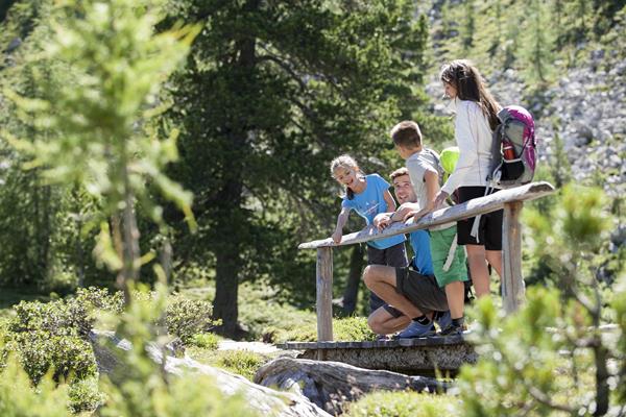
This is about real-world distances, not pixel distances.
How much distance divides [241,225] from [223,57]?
12.6 ft

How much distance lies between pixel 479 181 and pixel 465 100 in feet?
2.08

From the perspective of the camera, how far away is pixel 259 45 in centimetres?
2094

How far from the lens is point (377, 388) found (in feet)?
23.1

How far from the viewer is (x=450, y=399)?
19.0ft

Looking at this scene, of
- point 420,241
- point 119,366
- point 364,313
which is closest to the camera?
point 119,366

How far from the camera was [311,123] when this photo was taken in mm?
20578

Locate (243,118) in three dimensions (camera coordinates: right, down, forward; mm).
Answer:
(-1478, -1923, 20156)

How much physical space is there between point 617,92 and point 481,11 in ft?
94.5

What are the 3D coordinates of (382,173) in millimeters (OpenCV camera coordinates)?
(1476, -744, 20125)

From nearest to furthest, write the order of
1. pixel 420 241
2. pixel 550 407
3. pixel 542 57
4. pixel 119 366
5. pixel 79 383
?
pixel 550 407 < pixel 119 366 < pixel 420 241 < pixel 79 383 < pixel 542 57

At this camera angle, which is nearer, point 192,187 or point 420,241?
point 420,241

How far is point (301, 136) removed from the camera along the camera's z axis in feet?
67.4

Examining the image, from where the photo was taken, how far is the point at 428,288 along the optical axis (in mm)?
8227

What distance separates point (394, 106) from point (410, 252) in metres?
4.12

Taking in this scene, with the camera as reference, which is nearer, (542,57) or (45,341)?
(45,341)

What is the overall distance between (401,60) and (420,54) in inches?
69.8

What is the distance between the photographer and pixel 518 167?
699cm

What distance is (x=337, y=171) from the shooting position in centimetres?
884

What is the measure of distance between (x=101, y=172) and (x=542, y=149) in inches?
1913

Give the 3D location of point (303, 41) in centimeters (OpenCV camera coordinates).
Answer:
(-21, -353, 1995)

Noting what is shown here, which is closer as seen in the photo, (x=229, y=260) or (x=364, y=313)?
(x=229, y=260)

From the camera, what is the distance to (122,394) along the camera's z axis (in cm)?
406
